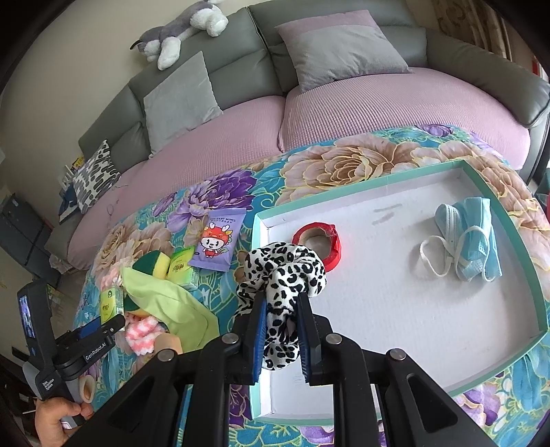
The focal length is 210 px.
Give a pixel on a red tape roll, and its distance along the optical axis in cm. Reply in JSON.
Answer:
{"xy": [318, 241], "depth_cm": 23.7}

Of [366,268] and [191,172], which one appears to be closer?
[366,268]

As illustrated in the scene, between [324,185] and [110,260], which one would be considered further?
[110,260]

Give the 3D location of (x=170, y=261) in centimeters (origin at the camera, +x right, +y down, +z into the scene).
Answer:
(-16.5, 2.9, 29.0)

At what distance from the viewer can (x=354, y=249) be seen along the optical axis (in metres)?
0.21

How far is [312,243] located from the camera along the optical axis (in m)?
0.24

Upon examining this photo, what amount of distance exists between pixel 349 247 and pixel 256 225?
111 millimetres

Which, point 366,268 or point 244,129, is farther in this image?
point 244,129

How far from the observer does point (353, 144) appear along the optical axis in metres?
0.32

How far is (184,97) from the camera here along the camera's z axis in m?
0.66

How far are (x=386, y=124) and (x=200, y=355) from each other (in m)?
0.46

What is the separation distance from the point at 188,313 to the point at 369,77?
30.17 inches

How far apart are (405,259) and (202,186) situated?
15.39 inches

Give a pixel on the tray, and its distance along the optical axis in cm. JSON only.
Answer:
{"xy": [344, 193], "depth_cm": 23.2}

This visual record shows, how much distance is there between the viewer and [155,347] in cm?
21.4

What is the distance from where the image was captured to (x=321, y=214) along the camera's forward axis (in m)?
0.25

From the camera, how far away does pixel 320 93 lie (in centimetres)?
50.2

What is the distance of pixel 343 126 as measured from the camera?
379 millimetres

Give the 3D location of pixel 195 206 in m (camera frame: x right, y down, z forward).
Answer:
(-0.160, -0.071, 0.381)

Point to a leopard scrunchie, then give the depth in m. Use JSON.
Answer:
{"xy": [285, 272], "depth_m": 0.117}

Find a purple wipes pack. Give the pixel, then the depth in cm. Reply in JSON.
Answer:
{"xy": [217, 241], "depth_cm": 27.3}

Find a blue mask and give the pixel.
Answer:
(471, 241)
